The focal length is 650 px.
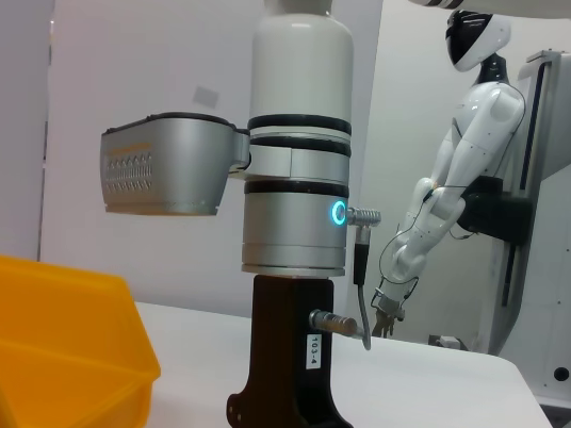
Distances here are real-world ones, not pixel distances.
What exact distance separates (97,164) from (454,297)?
1.98 metres

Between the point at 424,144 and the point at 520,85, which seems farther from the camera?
the point at 424,144

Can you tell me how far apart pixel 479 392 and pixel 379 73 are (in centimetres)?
201.7

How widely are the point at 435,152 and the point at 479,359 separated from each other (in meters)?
1.87

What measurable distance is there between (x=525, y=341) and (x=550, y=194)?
45.3 cm

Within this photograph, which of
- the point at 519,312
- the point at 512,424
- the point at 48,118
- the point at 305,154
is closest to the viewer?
the point at 305,154

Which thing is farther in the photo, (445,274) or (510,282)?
(445,274)

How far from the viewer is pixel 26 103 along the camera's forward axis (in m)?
0.81

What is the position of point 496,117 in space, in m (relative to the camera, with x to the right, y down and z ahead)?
(0.602, -0.275, 1.852)

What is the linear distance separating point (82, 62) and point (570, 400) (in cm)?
177.4

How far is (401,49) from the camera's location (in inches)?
98.08

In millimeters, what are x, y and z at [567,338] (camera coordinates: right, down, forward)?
(844, 372, 1952)

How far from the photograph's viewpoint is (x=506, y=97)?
6.091 ft

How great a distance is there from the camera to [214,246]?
0.83 m

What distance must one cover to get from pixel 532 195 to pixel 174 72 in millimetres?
1418

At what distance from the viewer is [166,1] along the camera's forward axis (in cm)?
80.0

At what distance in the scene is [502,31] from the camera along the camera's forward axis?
1.99m

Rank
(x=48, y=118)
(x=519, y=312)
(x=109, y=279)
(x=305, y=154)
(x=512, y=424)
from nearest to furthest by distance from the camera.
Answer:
(x=305, y=154)
(x=109, y=279)
(x=512, y=424)
(x=48, y=118)
(x=519, y=312)

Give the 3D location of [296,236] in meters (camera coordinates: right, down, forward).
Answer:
(0.006, 0.012, 0.348)

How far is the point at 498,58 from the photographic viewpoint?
2063 mm

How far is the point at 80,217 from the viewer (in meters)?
0.86

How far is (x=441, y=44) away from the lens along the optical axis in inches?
97.26

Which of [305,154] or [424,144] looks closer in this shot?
[305,154]
